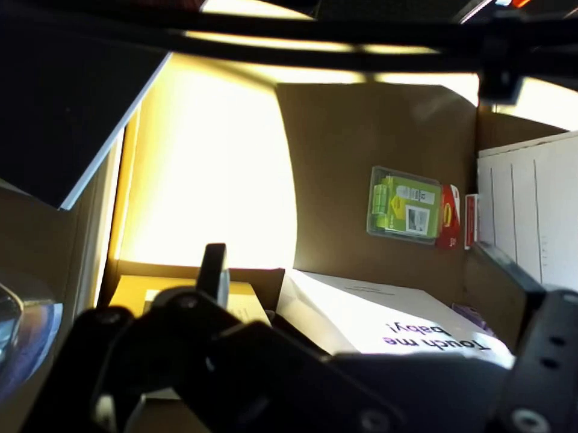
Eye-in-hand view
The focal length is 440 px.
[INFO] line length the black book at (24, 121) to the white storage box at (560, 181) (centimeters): 62.4
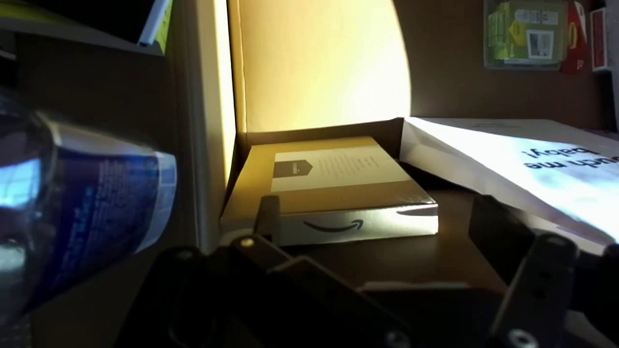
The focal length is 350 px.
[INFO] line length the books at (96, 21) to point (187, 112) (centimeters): 6.4
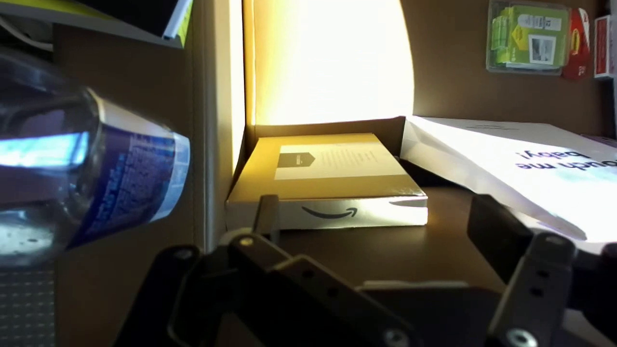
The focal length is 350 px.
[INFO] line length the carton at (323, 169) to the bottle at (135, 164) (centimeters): 23.7
